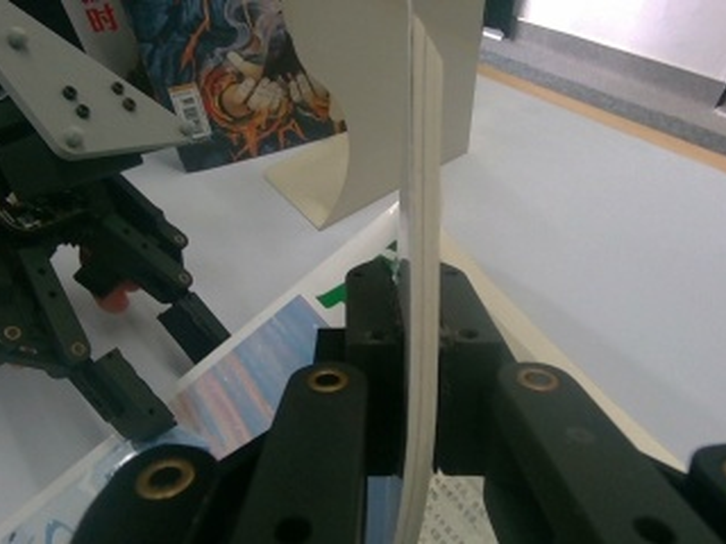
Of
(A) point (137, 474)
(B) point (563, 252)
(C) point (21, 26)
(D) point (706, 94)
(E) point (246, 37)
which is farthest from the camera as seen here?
(D) point (706, 94)

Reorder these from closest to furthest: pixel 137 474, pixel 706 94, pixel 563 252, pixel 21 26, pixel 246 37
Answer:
pixel 137 474 < pixel 21 26 < pixel 563 252 < pixel 246 37 < pixel 706 94

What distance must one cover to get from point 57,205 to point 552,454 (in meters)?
0.205

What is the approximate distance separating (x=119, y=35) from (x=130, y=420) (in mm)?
290

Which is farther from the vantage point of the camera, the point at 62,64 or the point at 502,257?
the point at 502,257

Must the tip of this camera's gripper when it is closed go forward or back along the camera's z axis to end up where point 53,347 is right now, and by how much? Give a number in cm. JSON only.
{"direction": "forward", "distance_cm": 7.0}

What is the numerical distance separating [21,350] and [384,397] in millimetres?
158

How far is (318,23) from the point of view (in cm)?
23.9

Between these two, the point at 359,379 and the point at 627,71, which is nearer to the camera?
the point at 359,379

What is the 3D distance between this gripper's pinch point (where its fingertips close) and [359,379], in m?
0.040

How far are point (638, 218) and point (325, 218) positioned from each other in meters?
0.205

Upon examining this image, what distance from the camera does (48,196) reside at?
193 millimetres

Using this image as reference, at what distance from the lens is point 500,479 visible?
0.072m

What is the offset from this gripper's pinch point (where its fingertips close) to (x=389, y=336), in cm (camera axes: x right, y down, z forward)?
(-0.3, 0.4, -2.9)

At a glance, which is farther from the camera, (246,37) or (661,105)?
(661,105)

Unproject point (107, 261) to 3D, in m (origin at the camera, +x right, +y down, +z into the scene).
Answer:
(-0.116, -0.005, 0.221)

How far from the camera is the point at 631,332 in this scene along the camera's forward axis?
26.4 centimetres

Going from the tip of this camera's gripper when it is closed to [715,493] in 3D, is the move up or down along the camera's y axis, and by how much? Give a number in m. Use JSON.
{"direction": "down", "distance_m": 0.018}

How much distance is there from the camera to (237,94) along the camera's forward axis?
1.176 ft

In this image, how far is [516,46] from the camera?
1844 millimetres

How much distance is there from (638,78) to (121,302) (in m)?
1.827

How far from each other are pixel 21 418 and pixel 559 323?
287 mm

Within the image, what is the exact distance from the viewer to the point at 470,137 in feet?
1.280

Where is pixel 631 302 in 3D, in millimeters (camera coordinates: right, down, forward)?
(150, 17, 277)

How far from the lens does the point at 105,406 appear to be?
0.624 feet

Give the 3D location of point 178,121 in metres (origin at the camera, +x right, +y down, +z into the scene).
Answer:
(-0.073, -0.060, 0.193)

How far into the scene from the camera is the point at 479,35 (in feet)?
1.031
